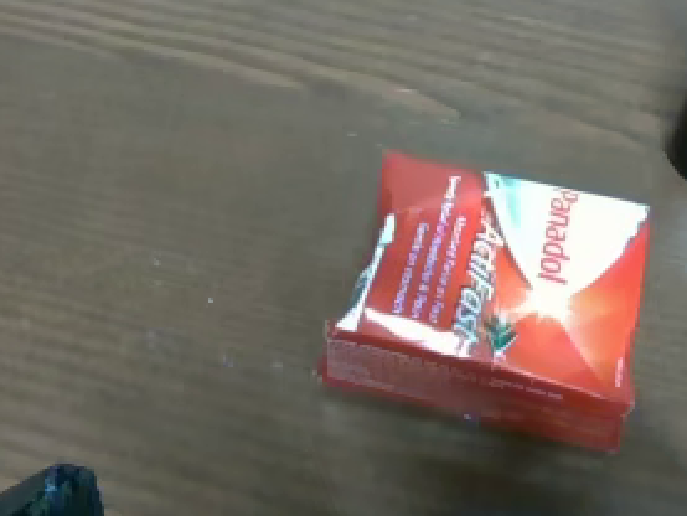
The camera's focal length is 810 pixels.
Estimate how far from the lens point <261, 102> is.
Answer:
31.5 centimetres
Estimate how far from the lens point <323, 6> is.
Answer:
35.2 centimetres
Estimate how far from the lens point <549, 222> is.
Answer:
23.3 centimetres
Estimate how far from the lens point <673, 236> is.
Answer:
27.0 centimetres
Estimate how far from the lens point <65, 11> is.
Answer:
35.1 centimetres
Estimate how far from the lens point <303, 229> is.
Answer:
27.7 centimetres
